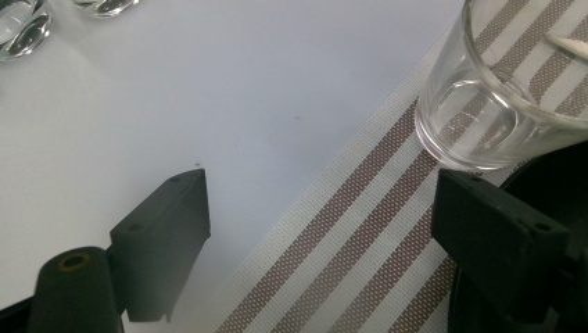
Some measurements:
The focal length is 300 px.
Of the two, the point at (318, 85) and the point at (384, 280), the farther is the point at (318, 85).
